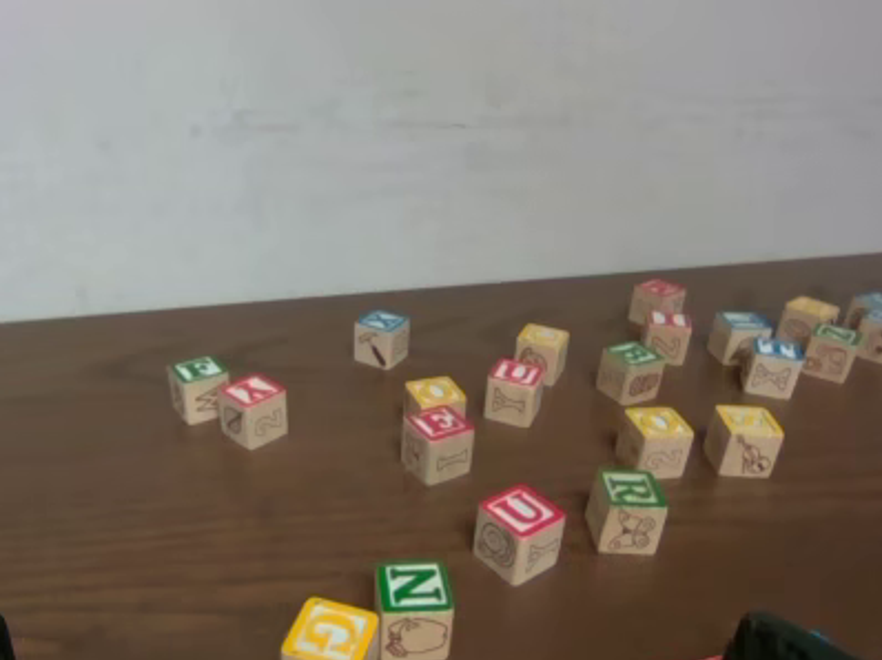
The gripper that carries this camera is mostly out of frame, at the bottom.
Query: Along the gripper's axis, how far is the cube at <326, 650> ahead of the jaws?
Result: About 12.8 centimeters
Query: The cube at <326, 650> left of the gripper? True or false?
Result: True
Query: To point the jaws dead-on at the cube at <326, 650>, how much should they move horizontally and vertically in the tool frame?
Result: Left by 1.3 centimeters, down by 12.9 centimeters
